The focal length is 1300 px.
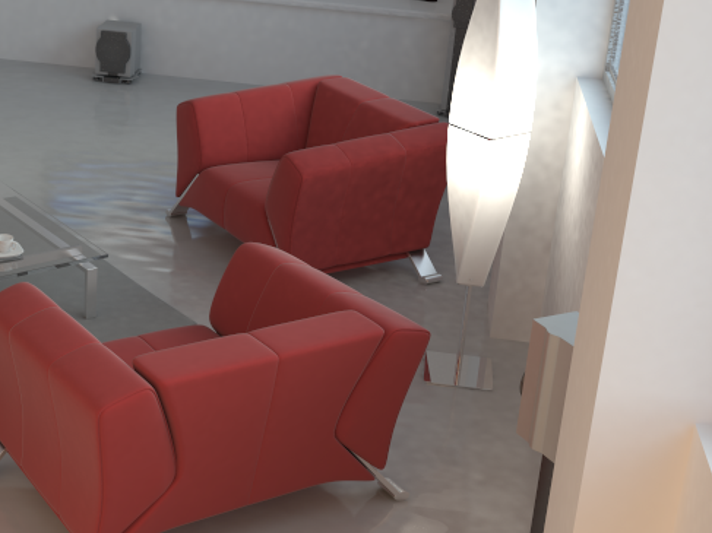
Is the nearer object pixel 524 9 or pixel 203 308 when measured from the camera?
pixel 524 9

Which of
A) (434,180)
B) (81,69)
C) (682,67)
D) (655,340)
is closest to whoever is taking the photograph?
(682,67)

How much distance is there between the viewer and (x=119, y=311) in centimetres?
560

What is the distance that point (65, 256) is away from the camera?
5383 millimetres

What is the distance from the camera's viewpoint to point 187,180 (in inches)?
253

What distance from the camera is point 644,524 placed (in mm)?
2783

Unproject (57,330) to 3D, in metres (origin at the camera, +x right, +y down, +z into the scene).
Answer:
(-0.90, 0.19, 3.87)

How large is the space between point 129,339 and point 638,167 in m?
2.48

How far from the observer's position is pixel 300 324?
399 centimetres

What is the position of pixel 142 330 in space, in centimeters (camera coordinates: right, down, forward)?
(-90, 27, 545)

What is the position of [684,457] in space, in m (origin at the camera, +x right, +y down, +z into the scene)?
(0.67, 0.39, 2.72)

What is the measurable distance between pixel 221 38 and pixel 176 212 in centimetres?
275

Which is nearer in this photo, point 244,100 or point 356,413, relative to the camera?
point 356,413

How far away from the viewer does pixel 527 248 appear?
556cm

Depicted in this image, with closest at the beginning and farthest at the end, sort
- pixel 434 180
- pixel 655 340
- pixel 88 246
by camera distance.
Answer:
pixel 655 340
pixel 88 246
pixel 434 180

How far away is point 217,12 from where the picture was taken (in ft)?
29.5

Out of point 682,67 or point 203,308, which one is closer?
point 682,67

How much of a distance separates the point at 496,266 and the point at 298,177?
967 millimetres

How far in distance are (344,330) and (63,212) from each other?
3.06 metres

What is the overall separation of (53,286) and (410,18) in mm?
4041

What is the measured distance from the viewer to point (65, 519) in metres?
3.92

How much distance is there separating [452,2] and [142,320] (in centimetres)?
457

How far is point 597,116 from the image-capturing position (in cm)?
473
